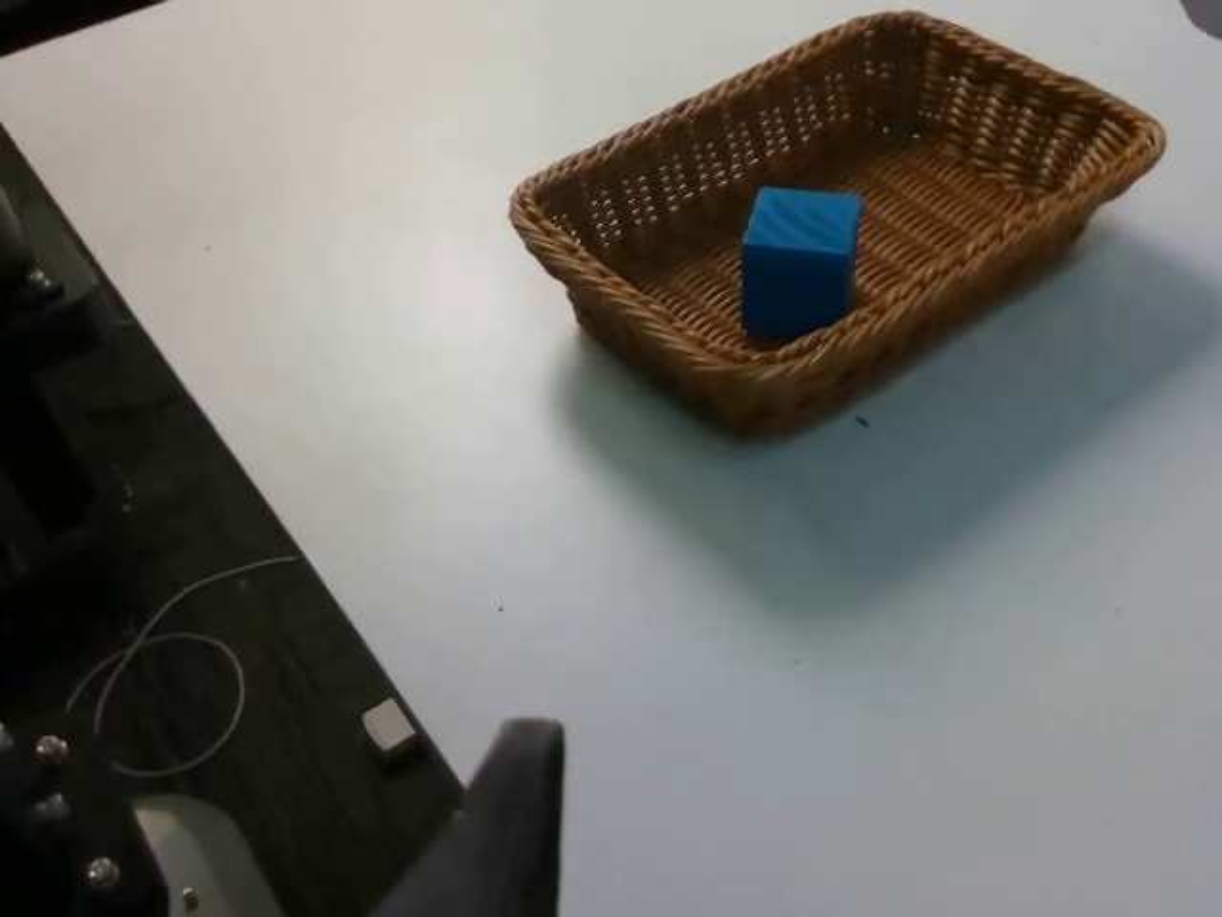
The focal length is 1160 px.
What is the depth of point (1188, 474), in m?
0.51
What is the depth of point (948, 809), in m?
0.41
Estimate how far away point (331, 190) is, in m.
0.70
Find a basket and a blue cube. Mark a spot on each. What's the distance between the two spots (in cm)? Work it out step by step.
Basket: pixel (632, 308), depth ~ 50.1 cm
Blue cube: pixel (799, 260), depth ~ 53.3 cm
Difference in the image plane ~ 8.1 cm
Depth difference = 53.3 - 50.1 = 3.2 cm
Distance = sqrt(difference in the image plane**2 + depth difference**2) = sqrt(8.1**2 + 3.2**2) = 8.7 cm
